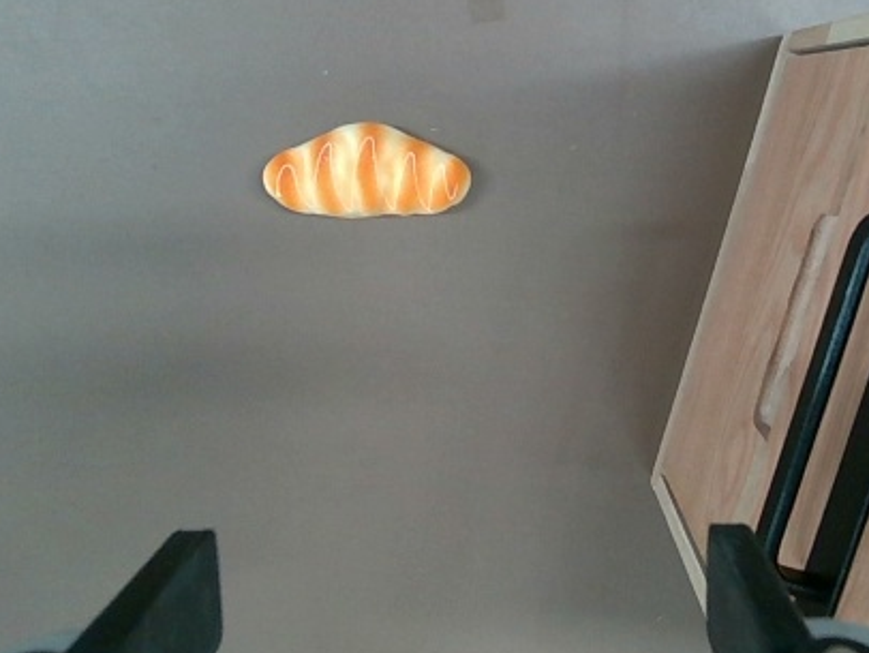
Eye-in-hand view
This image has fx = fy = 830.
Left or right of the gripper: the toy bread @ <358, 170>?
Left.
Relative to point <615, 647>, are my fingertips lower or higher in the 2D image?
Higher.
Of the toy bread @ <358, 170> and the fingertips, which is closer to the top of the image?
The toy bread @ <358, 170>.
